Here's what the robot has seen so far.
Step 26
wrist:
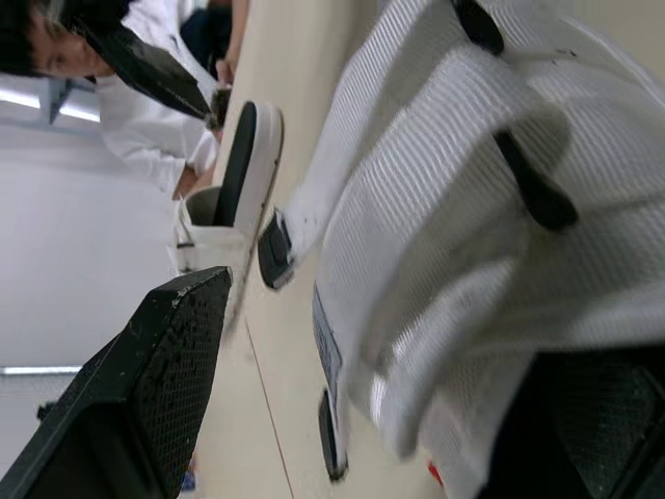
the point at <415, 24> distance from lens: 2.7 inches
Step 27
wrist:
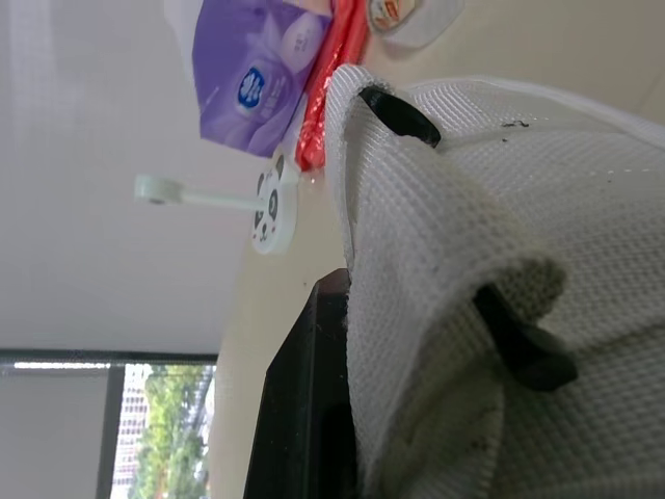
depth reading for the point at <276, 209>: 14.5 inches
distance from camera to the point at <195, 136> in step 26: 39.4 inches
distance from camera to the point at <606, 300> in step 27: 2.4 inches
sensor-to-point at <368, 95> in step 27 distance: 2.7 inches
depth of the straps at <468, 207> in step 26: 2.3 inches
